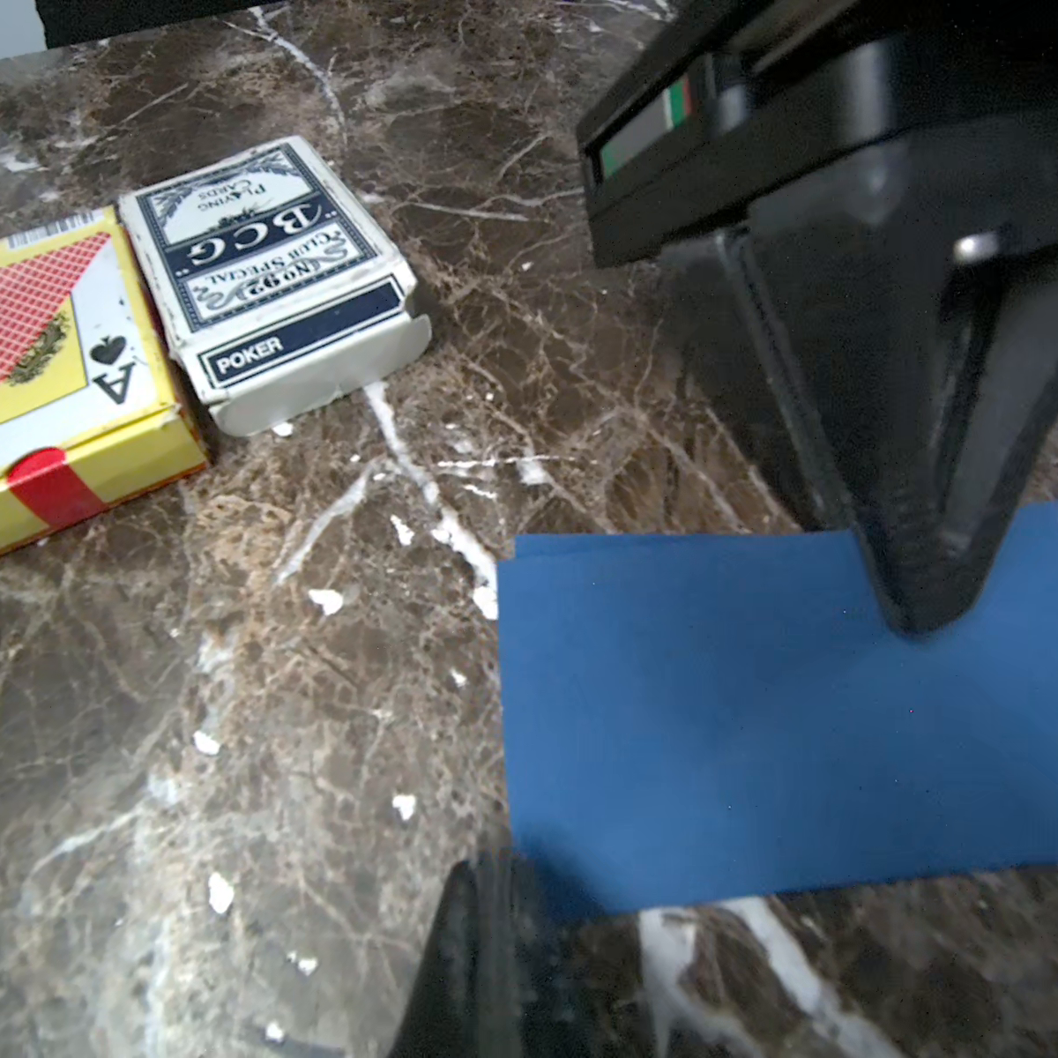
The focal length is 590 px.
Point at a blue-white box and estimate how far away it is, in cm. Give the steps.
Location: (268, 275)
Endpoints: (166, 323), (389, 238)
Size in pixels = √((389 − 166)² + (323 − 238)²) = 239 px
True size ≈ 6.5 cm
Distance from the camera = focal length × true size / size in pixels = 590 × 6.5 / 239 = 16.0 cm
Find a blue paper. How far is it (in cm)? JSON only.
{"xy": [835, 732], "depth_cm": 10.8}
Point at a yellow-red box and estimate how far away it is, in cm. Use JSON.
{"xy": [11, 384], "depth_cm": 15.0}
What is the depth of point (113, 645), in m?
0.13
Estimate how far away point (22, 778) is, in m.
0.12
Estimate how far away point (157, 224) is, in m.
0.18
